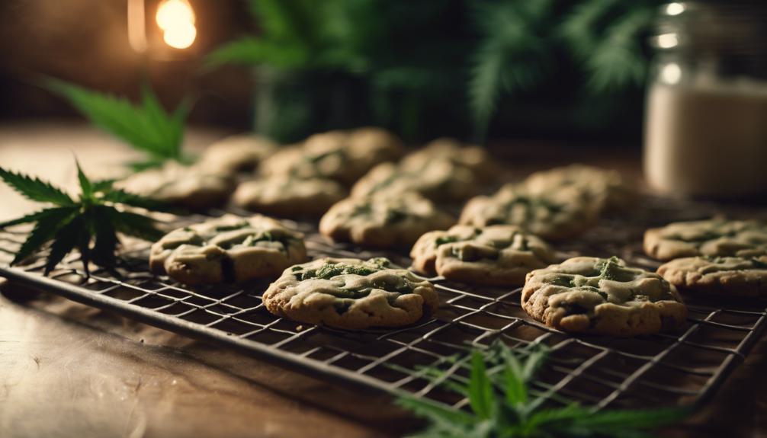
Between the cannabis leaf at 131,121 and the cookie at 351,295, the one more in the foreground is the cookie.
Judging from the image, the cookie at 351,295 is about 7.1 centimetres long.
